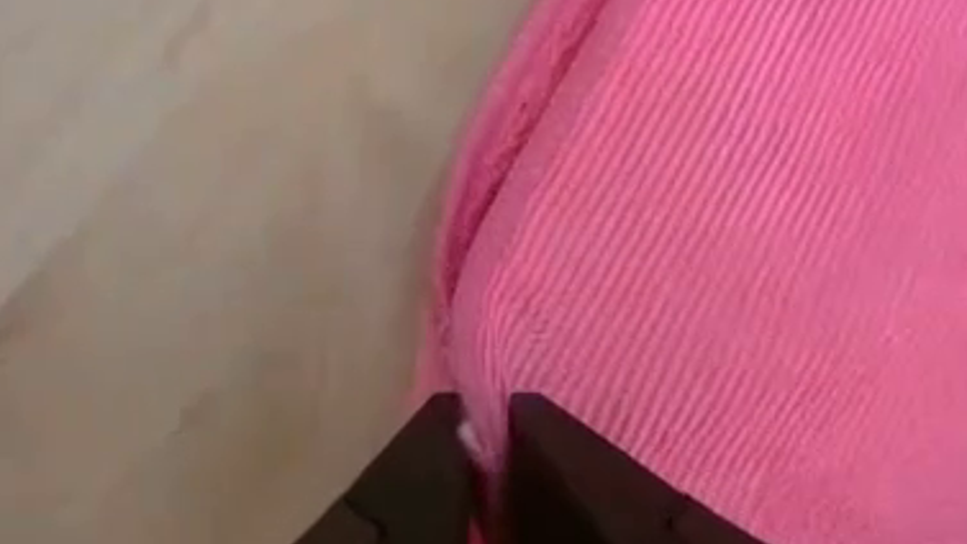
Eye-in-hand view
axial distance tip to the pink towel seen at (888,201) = 0.032 m
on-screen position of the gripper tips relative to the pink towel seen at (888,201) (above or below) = below
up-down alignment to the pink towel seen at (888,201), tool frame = up by 0.021 m
